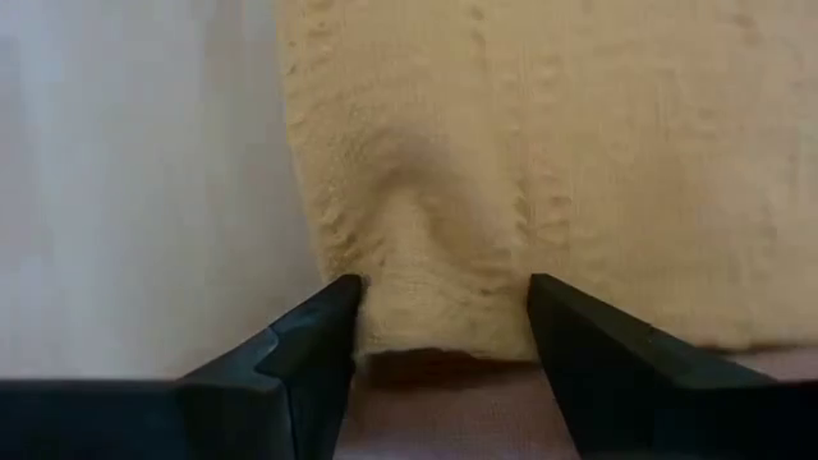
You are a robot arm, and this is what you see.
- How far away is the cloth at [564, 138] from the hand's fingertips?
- Around 5.3 cm.
